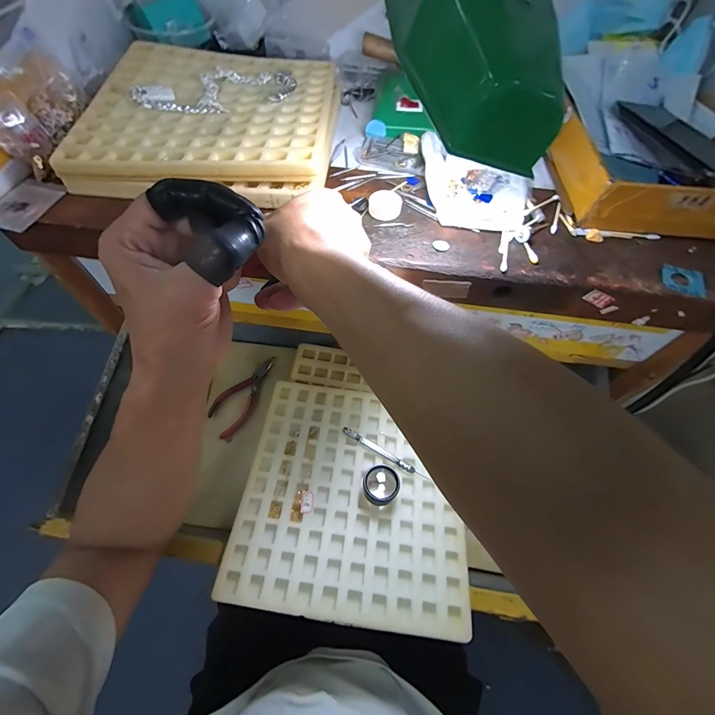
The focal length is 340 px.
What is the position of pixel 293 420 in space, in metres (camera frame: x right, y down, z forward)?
(-0.086, 0.084, 0.459)

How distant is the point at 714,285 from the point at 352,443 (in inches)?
15.69

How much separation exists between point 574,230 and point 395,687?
524 millimetres

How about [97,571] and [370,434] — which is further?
[370,434]

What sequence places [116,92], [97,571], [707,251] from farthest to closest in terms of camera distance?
1. [116,92]
2. [707,251]
3. [97,571]

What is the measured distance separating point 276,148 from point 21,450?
1456 mm

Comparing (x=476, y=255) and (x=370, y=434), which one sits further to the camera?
(x=370, y=434)

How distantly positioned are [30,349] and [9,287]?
39.0 centimetres

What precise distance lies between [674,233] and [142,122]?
1.827 feet

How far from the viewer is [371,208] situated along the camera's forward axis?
0.349m

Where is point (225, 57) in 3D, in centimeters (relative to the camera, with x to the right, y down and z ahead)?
(-17.7, -40.3, 46.1)

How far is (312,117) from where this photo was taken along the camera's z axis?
1.229 ft

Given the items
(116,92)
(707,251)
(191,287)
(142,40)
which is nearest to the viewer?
(191,287)

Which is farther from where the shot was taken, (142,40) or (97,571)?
(142,40)

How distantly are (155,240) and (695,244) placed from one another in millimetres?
477

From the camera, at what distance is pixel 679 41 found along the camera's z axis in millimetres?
402

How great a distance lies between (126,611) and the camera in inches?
12.15

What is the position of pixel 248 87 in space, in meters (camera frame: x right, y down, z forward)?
(-0.134, -0.332, 0.422)

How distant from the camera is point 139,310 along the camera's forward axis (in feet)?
0.627

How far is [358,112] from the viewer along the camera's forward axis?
0.467m

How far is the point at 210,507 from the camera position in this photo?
46.5cm

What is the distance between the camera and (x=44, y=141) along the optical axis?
1.190 feet

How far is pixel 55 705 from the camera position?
0.229 metres
